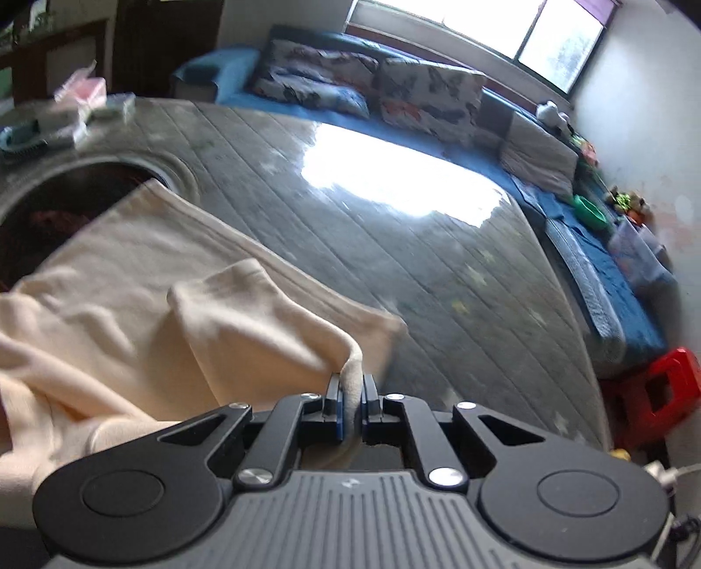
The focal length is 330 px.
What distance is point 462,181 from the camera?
483 millimetres

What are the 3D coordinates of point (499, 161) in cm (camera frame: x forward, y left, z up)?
(169.1, -90.4, 87.1)

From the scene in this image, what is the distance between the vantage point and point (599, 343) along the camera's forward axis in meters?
1.026

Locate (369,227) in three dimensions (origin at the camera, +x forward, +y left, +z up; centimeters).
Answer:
(32.4, -1.9, 7.8)

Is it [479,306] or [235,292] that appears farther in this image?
[479,306]

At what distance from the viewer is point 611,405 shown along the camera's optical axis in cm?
121.1

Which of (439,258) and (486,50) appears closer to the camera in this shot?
(439,258)

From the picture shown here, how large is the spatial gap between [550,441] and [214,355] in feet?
0.497

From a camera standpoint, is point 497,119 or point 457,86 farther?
point 497,119

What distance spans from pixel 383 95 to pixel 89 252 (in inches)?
69.14

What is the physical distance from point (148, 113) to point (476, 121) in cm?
186.5

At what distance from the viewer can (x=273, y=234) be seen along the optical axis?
0.912 ft

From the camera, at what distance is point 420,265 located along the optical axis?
1.019ft

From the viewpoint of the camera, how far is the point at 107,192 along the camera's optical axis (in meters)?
0.255

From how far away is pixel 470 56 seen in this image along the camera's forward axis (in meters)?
1.824

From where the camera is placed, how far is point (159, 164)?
300 mm

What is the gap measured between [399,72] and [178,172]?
165.8 centimetres
